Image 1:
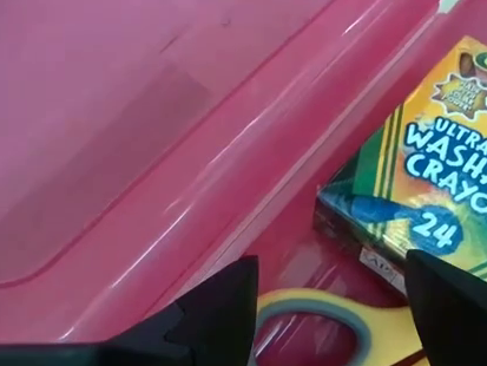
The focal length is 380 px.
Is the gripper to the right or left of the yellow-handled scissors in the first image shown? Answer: Left.
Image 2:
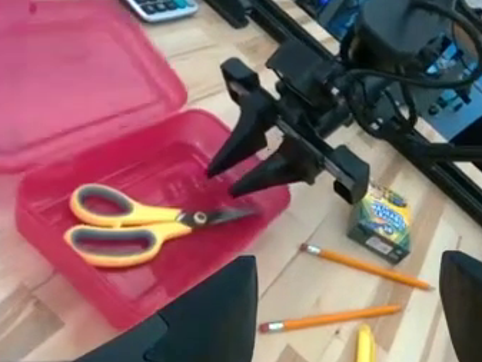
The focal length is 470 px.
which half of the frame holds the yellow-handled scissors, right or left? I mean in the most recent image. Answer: Left.
